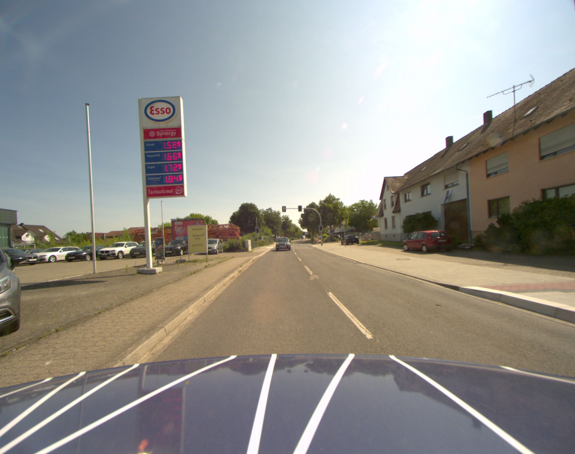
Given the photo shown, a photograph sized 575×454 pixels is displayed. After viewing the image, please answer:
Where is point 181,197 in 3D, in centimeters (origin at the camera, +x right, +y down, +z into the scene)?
(-436, -119, 917)

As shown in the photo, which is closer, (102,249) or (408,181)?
(102,249)

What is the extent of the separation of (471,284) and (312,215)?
5911 cm

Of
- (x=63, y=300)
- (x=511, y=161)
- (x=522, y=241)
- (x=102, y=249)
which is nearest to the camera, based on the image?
(x=63, y=300)

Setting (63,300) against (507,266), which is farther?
(507,266)

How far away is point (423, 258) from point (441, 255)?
6.44ft

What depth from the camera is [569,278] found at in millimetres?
7283

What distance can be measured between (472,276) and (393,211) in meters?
28.2

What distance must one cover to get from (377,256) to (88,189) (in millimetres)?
16956

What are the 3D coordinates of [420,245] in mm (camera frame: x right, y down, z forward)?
(9094, 1331, 16418)

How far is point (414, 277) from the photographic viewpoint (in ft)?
28.6

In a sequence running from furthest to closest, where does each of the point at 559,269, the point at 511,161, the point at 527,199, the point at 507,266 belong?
1. the point at 511,161
2. the point at 527,199
3. the point at 507,266
4. the point at 559,269

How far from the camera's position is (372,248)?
2423 centimetres

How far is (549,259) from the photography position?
1072 centimetres

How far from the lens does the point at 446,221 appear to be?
22.6 meters

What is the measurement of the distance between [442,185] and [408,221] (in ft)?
14.1

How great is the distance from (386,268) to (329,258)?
263 inches

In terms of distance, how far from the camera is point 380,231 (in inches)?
1647

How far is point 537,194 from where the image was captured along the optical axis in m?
13.8

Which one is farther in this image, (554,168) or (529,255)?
(554,168)

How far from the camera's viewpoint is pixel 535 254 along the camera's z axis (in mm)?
11307

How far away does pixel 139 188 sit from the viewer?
8887 millimetres

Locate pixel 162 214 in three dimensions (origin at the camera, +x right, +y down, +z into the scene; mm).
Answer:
(-14559, -1382, 25799)
